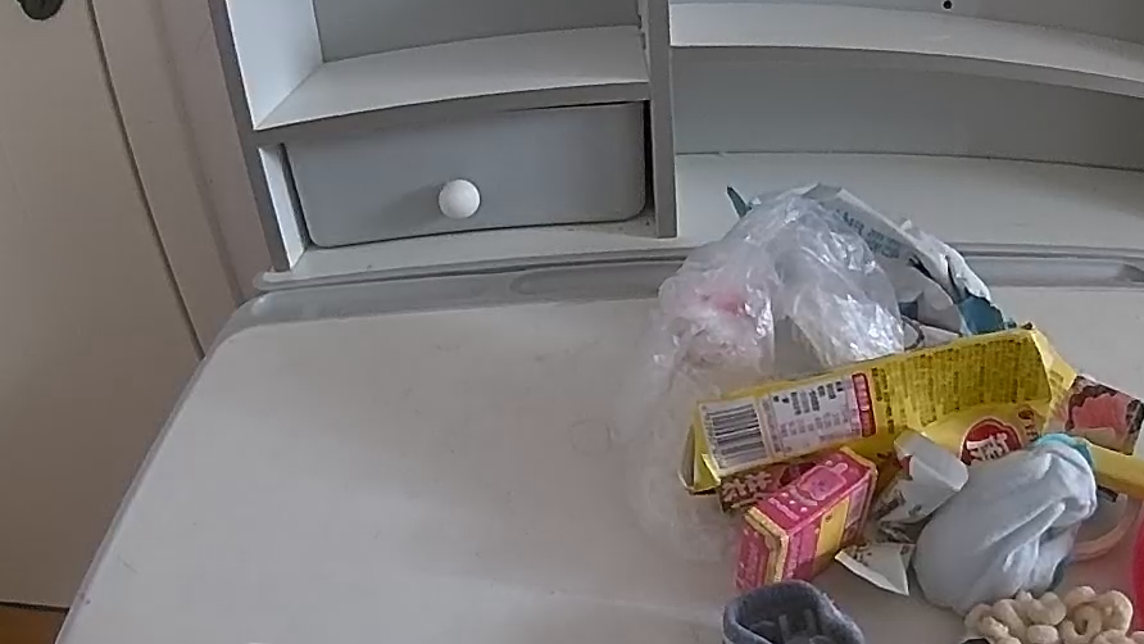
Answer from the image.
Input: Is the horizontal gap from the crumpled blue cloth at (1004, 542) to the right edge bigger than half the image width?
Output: No
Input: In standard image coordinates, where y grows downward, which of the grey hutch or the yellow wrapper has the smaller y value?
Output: The grey hutch
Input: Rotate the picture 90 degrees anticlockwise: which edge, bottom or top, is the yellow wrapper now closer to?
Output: Top
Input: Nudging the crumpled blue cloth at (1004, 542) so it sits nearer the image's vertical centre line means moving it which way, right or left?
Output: Left
